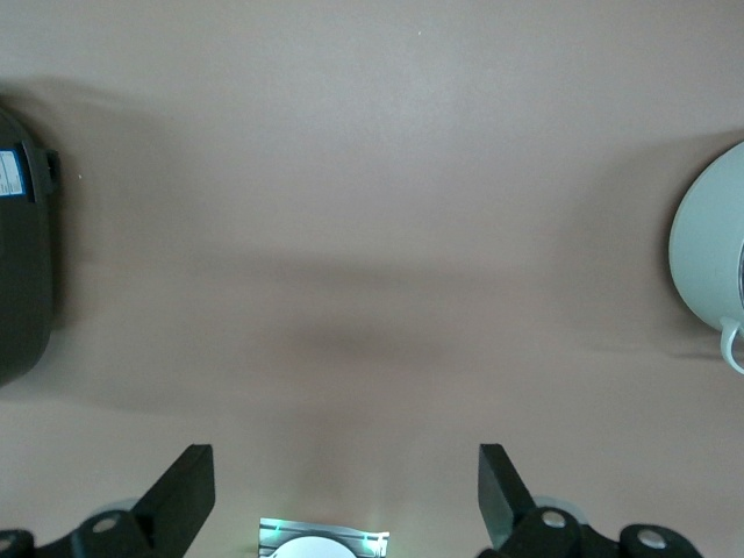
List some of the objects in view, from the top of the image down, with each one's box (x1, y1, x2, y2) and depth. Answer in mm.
1. black plastic case: [0, 109, 59, 386], 487 mm
2. light blue mug: [670, 143, 744, 374], 472 mm

